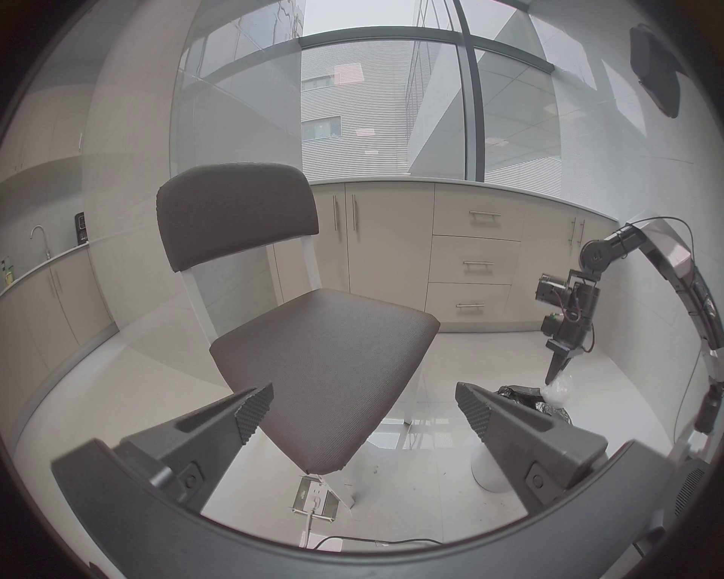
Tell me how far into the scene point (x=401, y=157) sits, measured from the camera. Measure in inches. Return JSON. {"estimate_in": 45.0}
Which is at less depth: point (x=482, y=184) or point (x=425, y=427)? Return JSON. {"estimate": "point (x=425, y=427)"}
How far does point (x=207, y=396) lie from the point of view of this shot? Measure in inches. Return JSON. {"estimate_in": 25.7}
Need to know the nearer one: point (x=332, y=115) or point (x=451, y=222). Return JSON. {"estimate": "point (x=451, y=222)"}
